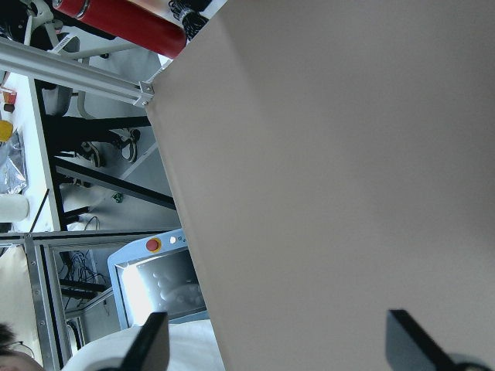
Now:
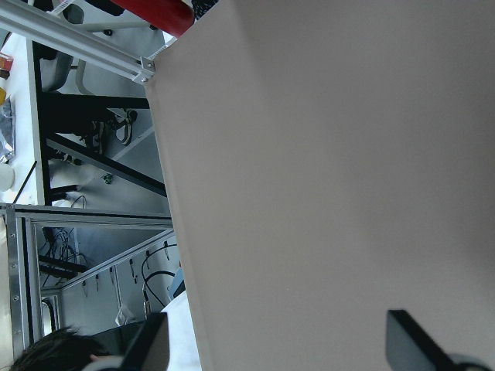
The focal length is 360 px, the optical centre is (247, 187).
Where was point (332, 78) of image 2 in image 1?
[322, 84]
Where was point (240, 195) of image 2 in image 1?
[246, 204]
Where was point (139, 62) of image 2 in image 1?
[138, 87]
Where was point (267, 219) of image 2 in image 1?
[274, 224]
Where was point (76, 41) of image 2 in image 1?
[77, 74]
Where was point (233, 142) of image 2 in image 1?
[235, 154]
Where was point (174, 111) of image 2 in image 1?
[175, 130]
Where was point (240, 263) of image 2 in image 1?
[253, 270]
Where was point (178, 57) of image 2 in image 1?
[174, 77]
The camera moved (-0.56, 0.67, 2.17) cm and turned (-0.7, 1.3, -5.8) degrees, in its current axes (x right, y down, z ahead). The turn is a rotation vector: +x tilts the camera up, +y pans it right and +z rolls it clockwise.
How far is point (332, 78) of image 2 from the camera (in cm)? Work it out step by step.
In image 1: (322, 84)
Lens distortion: small
Corrected for the turn = (322, 84) rotated by (0.7, -1.3, 5.8) degrees = (324, 87)
Parallax in y = 87 - 78 = 9 px, too small to triangulate
Depth by eye ~ 45.2 cm
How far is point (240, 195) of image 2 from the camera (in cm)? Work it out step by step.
In image 1: (246, 204)
Lens distortion: small
Corrected for the turn = (246, 204) rotated by (0.7, -1.3, 5.8) degrees = (236, 199)
Parallax in x = 236 - 240 = -4 px, too small to triangulate
Depth by eye ~ 50.8 cm
